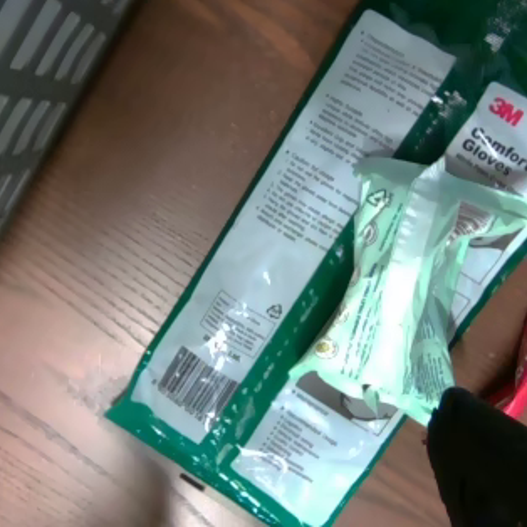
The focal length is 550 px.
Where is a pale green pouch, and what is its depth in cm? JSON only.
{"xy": [381, 360], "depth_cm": 24.5}
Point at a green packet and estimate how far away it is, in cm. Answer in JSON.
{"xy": [475, 76], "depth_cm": 26.0}
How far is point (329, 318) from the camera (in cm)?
25.8
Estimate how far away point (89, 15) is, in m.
0.22
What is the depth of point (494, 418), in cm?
7.8
